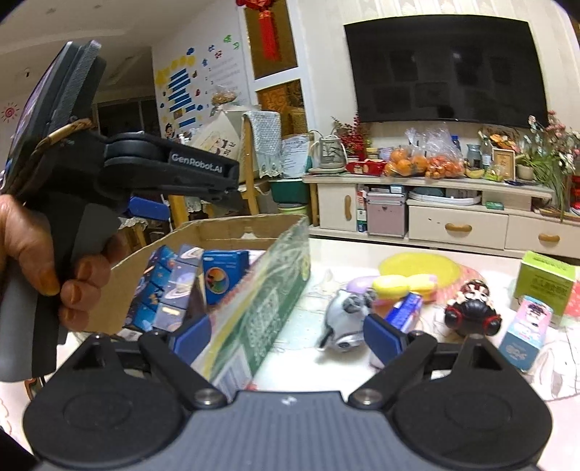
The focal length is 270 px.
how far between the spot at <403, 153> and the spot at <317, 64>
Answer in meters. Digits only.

0.852

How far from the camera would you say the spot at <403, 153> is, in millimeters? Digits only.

1132

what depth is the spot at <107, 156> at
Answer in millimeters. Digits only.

110

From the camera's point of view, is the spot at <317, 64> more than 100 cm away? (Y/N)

Y

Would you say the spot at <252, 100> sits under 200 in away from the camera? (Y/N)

Y

